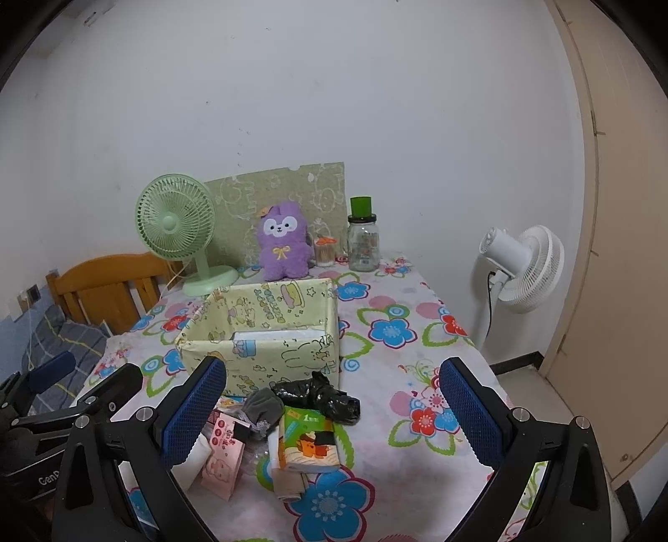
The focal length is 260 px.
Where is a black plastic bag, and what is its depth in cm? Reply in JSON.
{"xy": [316, 394], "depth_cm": 26.3}
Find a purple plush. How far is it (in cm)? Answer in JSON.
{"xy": [286, 253], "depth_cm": 63.7}
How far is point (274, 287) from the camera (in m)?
0.400
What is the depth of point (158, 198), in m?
0.468
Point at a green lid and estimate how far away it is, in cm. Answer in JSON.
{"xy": [360, 206], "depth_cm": 59.7}
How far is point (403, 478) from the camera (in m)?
0.193
